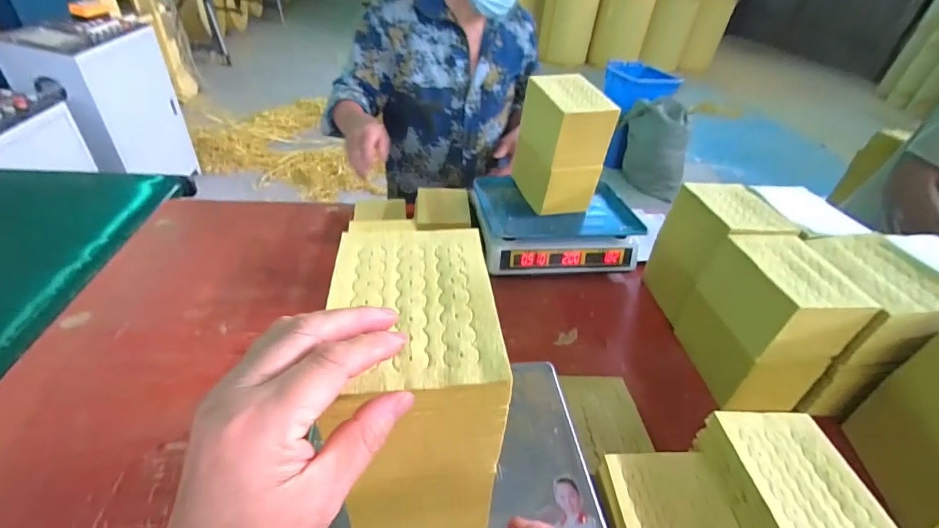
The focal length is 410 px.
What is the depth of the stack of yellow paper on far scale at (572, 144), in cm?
83.9
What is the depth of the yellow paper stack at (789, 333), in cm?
63.7
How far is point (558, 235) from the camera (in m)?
0.858
